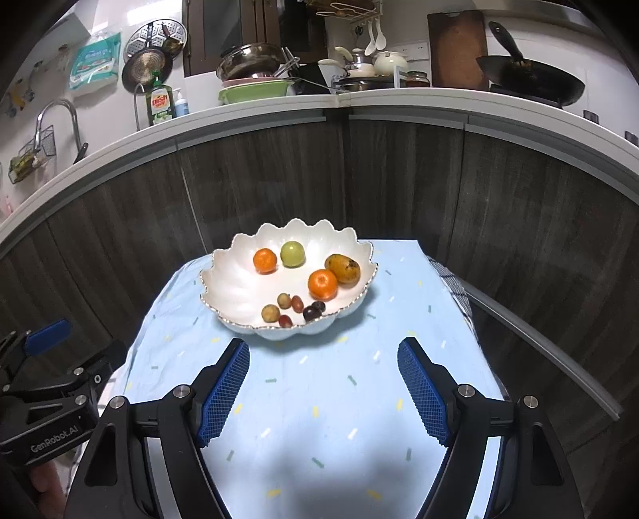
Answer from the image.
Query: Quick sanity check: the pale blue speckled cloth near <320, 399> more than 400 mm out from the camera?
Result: No
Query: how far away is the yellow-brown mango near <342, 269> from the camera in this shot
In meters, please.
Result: 0.371 m or so.
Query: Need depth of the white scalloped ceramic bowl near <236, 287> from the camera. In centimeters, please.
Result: It's 41.6 cm away.
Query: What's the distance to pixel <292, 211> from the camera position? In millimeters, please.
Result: About 670 mm from the camera.
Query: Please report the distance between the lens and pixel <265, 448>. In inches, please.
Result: About 8.3 in.
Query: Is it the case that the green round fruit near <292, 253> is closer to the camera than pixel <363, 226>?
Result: Yes
